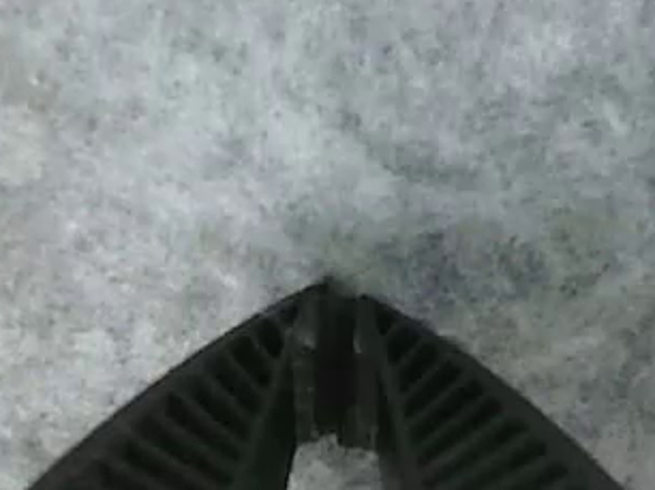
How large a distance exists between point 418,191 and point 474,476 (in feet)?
0.118

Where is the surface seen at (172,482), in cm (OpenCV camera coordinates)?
(-1.4, 2.2, 9.4)

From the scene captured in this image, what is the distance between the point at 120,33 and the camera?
11.1cm

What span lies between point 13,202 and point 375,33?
0.154 feet

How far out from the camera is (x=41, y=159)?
0.115m

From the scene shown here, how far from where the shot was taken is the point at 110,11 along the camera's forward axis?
110mm

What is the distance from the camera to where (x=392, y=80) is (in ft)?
0.367

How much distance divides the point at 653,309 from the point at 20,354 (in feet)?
0.256

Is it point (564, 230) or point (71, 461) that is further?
point (564, 230)

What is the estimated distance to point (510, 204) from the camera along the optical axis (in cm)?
11.6

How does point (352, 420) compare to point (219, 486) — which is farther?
point (352, 420)

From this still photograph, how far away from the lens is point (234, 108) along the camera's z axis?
0.113m

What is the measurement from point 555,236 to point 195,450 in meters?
0.049

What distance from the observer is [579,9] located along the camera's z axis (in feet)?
0.359

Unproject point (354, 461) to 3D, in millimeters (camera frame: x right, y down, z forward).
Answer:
(3, 27, 123)

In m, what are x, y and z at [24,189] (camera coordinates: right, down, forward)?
(-0.035, -0.007, 0.117)

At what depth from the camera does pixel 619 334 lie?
4.70 inches

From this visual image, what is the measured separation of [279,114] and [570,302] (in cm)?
4.3

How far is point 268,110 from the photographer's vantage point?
11.3cm

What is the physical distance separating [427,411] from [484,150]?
1.27 inches
